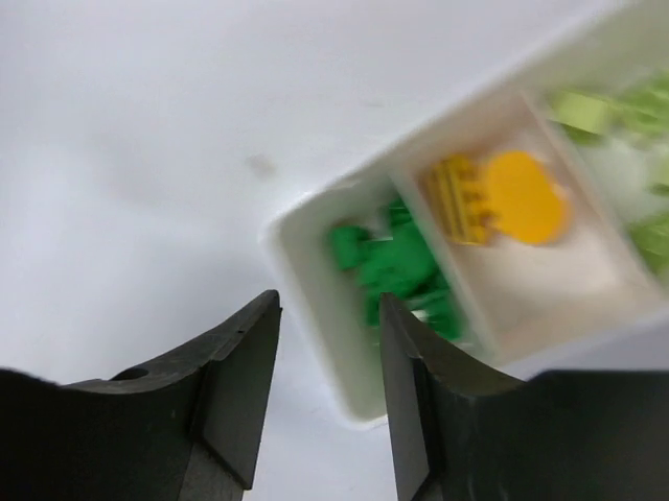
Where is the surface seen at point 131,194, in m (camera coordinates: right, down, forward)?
(-0.243, -0.061, 0.467)

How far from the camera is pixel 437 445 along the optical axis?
61 millimetres

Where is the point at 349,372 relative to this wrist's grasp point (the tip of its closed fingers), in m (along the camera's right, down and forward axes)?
(0.009, 0.058, 0.103)

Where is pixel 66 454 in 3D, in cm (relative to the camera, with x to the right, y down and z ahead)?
(-3.0, 2.3, 4.4)

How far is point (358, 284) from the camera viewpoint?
308mm

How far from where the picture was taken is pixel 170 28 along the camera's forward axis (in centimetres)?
45.1

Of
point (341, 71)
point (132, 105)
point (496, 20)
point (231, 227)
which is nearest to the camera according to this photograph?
point (496, 20)

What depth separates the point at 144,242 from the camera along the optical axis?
45.5 cm

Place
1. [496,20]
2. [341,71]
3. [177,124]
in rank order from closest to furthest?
[496,20] → [341,71] → [177,124]

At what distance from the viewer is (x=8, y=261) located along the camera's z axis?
0.566 meters

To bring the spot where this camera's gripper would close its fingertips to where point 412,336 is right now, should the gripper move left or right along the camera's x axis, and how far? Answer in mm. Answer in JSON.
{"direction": "right", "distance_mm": 22}

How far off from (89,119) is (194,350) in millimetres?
534

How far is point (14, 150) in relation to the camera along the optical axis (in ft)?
1.871

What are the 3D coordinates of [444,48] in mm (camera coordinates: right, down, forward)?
(80, -158, 322)

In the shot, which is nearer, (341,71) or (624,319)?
(624,319)

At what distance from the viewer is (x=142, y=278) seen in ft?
1.487

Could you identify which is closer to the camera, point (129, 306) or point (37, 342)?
point (129, 306)

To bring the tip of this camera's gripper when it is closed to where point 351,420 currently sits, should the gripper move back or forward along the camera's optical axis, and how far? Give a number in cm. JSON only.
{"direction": "forward", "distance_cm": 9.1}

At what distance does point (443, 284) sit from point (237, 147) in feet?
0.814

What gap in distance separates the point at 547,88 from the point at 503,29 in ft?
0.361

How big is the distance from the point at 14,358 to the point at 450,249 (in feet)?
1.984

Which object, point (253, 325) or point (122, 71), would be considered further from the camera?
point (122, 71)

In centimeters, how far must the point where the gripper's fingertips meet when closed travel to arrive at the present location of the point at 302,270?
11.6

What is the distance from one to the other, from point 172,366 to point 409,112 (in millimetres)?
299

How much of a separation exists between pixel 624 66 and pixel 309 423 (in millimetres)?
345

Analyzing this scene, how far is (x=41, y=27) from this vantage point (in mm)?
555

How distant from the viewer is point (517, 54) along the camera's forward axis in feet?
0.983
